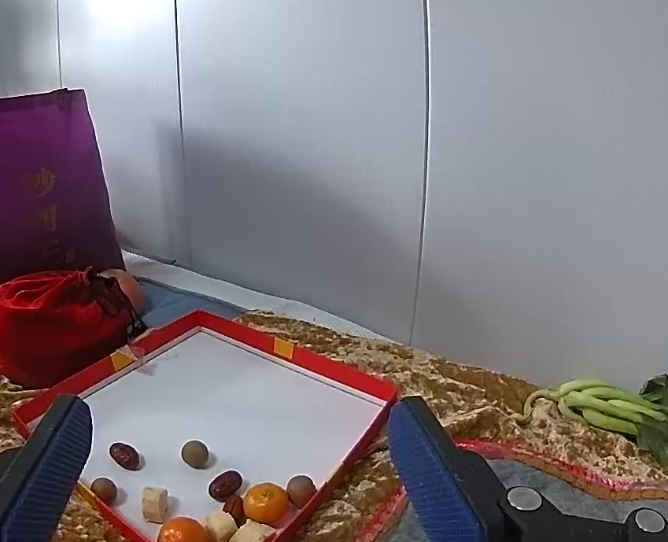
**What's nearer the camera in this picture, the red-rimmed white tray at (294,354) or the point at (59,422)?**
The point at (59,422).

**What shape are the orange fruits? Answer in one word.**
Round

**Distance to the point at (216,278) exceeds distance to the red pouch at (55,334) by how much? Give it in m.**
0.315 m.

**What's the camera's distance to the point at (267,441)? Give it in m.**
0.405 m.

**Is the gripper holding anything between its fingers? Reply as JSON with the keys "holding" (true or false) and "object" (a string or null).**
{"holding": false, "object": null}

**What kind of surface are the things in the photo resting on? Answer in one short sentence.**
They are on a surface covered with a patterned brown and gold cloth, in front of a pale panelled wall.

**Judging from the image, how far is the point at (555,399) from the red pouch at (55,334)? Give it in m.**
0.524 m.

